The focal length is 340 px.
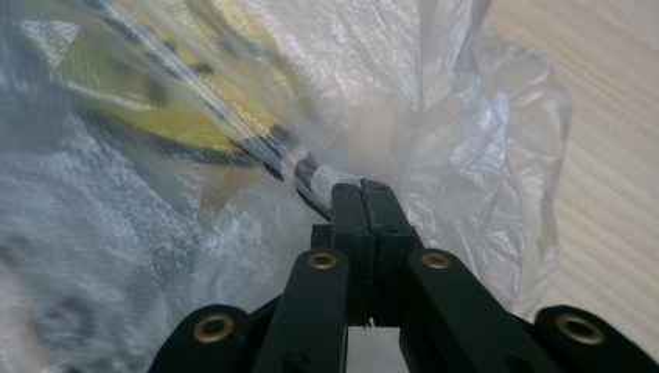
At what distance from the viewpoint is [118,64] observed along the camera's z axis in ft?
0.54

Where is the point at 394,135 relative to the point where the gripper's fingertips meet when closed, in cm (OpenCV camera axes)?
(2.3, -3.1, 5.3)

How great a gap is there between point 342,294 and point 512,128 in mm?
160

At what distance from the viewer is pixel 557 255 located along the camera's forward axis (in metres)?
0.16

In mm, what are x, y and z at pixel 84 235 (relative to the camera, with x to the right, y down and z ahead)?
(-93, 19, 128)

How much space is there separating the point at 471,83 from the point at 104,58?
0.19m

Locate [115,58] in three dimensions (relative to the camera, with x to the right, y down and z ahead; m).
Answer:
(-0.105, -0.063, 0.165)

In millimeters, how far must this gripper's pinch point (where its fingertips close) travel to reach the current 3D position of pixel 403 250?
37

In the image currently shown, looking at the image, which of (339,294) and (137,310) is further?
(137,310)

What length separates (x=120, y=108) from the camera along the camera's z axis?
0.509 ft

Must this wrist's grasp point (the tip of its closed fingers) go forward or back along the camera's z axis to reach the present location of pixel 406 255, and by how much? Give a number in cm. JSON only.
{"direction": "back", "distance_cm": 3.5}

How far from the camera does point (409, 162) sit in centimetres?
16.3

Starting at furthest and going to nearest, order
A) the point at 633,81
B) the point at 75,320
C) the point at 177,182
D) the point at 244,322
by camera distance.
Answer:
the point at 633,81, the point at 177,182, the point at 75,320, the point at 244,322

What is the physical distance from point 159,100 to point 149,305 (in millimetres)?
94

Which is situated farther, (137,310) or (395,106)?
(395,106)

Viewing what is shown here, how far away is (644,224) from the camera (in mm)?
174

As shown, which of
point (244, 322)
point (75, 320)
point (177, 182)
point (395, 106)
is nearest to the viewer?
point (244, 322)

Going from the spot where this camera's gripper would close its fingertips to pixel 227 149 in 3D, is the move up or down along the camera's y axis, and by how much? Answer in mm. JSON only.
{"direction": "up", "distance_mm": 23}

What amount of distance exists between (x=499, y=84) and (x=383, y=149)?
8.5 cm

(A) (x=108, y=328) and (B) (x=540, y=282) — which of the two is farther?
(B) (x=540, y=282)

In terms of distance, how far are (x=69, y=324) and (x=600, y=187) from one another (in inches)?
9.64

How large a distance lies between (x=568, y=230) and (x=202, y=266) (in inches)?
6.83

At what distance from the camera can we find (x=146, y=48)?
0.17 meters

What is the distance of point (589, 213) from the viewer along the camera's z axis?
6.82 inches

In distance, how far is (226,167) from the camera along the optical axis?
0.15 meters

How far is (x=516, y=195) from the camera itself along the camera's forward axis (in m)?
0.17

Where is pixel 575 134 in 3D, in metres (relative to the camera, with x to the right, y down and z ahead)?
(0.139, -0.029, 0.188)
